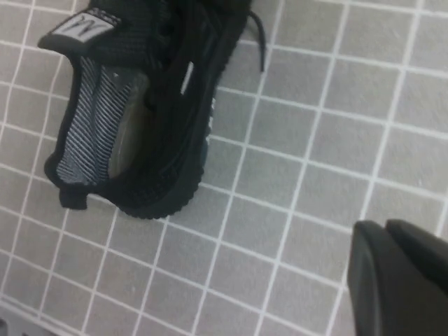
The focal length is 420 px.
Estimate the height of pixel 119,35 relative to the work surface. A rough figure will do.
Roughly 85 millimeters.
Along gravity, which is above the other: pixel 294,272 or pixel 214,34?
Pixel 214,34.
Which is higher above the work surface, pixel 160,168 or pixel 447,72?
Pixel 160,168.
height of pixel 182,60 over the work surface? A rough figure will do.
Roughly 47 millimeters.
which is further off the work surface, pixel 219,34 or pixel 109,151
Pixel 109,151.
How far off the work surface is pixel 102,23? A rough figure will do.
Roughly 92 millimeters.
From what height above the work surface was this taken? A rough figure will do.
Roughly 316 millimeters.
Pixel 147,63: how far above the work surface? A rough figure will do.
Roughly 60 millimeters.
